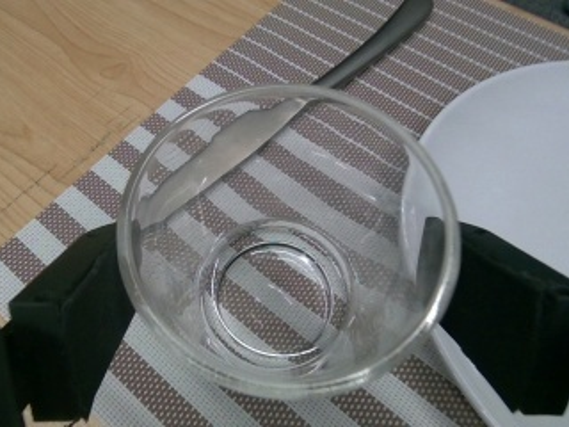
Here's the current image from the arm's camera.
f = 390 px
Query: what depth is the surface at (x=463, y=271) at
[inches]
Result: 3.4in
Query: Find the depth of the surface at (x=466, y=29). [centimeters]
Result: 23.5cm
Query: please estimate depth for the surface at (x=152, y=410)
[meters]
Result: 0.139m
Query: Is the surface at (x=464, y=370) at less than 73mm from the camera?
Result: no
